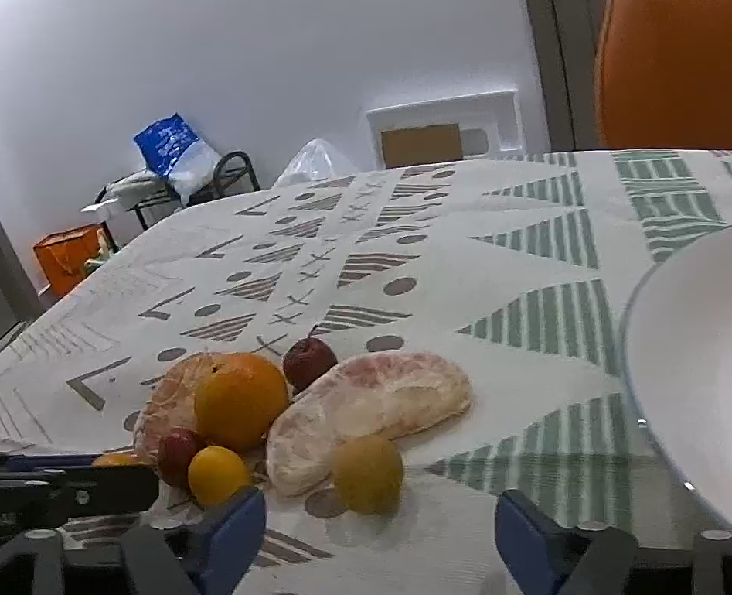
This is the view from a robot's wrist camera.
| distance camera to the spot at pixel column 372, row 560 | 174 mm |
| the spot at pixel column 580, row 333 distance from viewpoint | 241 mm |
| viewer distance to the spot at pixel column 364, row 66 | 1659 mm |
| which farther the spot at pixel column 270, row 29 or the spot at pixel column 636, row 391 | The spot at pixel column 270, row 29 |
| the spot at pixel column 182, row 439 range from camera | 225 mm |
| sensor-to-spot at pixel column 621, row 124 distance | 563 mm |
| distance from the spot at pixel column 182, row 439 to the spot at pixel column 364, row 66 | 1624 mm |
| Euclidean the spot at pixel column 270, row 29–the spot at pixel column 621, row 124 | 1418 mm |
